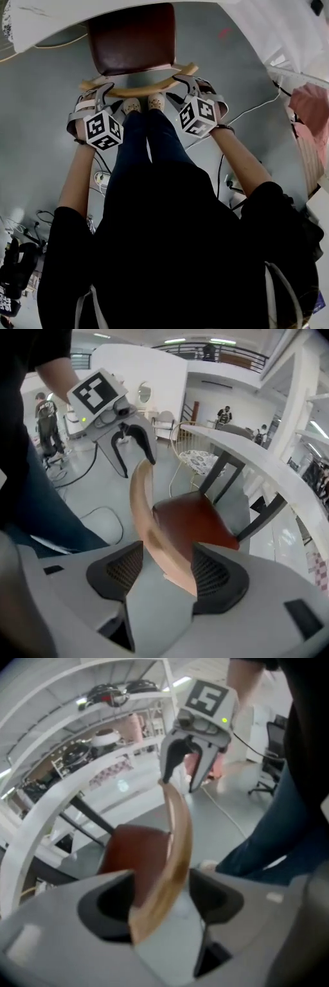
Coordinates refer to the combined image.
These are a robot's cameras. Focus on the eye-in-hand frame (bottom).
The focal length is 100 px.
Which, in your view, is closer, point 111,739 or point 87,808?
point 87,808

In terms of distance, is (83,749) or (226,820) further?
(226,820)

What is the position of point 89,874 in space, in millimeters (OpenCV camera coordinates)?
(-773, 542, 775)

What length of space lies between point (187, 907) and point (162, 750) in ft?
2.981

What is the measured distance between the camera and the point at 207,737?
0.407 ft

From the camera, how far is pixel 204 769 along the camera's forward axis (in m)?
0.149

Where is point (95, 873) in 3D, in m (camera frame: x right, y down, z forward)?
(-0.691, 0.518, 0.776)

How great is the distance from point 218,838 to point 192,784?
829mm

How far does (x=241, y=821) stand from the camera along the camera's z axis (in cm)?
87.5

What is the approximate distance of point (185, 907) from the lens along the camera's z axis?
59.0cm

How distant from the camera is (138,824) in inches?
43.08

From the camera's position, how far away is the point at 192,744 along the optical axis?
0.488 feet

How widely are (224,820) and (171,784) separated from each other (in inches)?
38.07

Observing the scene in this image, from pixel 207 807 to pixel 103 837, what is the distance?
1.314m

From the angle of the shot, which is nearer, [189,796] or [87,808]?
[87,808]

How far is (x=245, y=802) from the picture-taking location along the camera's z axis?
1014mm

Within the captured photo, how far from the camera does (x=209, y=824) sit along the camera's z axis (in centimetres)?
93.3
